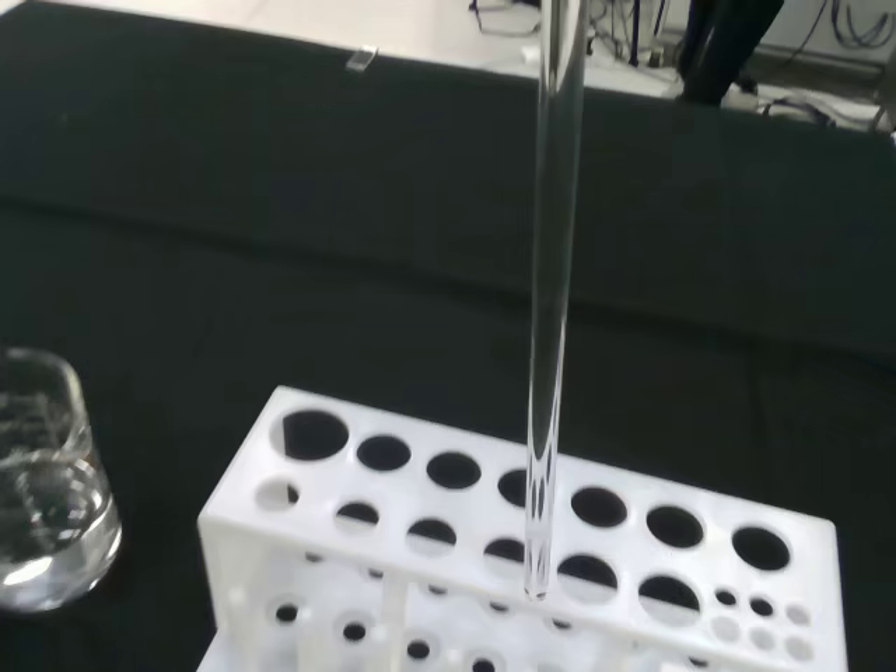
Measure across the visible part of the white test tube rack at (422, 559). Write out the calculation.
Real size ≈ 23.5 cm
Edges: (199, 529), (835, 529)
Size in pixels = 835 - 199 = 636 px
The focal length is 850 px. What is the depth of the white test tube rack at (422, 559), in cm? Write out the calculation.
Depth = focal length · real size / size in pixels = 850 · 23.5 / 636 = 31.4 cm
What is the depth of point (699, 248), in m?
0.612
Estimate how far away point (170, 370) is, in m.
0.481
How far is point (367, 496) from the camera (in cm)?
31.7
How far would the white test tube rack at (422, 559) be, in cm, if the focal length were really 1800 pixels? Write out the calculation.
Depth = focal length · real size / size in pixels = 1800 · 23.5 / 636 = 66.5 cm
